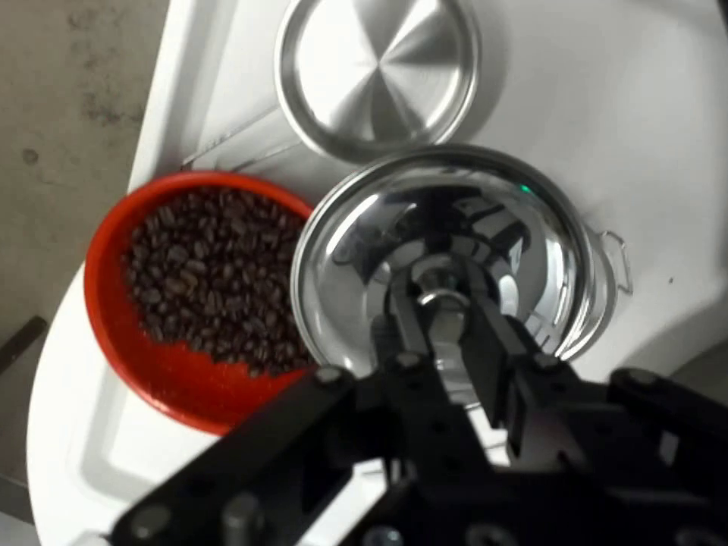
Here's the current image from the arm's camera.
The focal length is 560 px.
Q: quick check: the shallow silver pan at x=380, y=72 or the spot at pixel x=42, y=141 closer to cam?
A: The shallow silver pan at x=380, y=72.
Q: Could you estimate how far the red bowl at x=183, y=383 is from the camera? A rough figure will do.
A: 34 cm.
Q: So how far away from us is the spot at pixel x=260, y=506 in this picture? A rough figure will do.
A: 9 cm.
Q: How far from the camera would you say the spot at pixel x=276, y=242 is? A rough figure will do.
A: 31 cm.
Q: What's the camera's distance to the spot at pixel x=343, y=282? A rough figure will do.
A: 18 cm.
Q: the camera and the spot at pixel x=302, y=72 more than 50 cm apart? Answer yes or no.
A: No.
